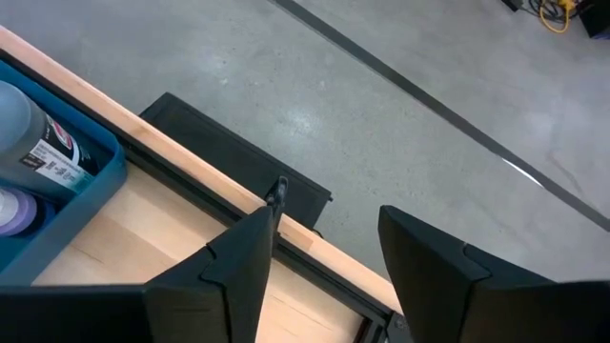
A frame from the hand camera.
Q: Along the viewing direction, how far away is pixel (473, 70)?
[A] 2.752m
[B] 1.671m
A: [B]
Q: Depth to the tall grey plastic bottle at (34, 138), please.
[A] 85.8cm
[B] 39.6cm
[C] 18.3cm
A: [C]
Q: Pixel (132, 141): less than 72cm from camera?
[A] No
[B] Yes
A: [B]
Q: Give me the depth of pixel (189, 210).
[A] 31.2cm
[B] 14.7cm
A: [A]
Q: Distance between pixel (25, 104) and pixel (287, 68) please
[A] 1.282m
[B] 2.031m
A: [A]
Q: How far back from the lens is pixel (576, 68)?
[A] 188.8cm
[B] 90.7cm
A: [A]
